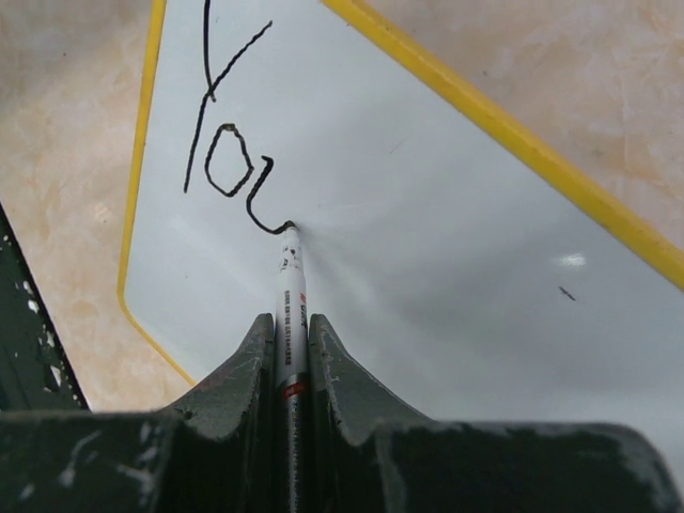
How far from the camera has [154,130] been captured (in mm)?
205

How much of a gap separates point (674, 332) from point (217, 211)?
0.567 ft

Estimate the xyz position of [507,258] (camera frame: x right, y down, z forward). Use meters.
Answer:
(0.050, 0.001, 0.145)

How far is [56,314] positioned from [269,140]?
0.297 m

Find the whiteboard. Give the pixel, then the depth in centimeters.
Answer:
(454, 267), 15.6 centimeters

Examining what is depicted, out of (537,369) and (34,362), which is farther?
(34,362)

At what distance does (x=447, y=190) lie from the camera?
142 millimetres

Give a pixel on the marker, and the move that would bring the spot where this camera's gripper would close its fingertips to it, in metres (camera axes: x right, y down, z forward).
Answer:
(290, 289), offset (-0.002, -0.011, 0.000)

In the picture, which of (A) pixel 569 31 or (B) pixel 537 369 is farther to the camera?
(A) pixel 569 31

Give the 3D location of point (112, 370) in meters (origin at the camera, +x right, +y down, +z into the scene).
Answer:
(-0.184, 0.091, 0.357)

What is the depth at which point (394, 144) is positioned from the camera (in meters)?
0.142

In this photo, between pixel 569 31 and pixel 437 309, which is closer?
pixel 437 309

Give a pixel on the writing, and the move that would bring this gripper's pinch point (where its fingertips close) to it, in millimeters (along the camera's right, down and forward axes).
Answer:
[226, 159], offset (-33, -61, 40)

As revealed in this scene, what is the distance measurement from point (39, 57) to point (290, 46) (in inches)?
13.99

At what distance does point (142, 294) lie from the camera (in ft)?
0.976

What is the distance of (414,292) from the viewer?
172 millimetres

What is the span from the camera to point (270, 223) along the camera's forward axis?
19.3 centimetres

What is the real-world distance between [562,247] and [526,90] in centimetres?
26.4

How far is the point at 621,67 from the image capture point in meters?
0.354

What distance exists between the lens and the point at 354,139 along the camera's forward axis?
15.0cm
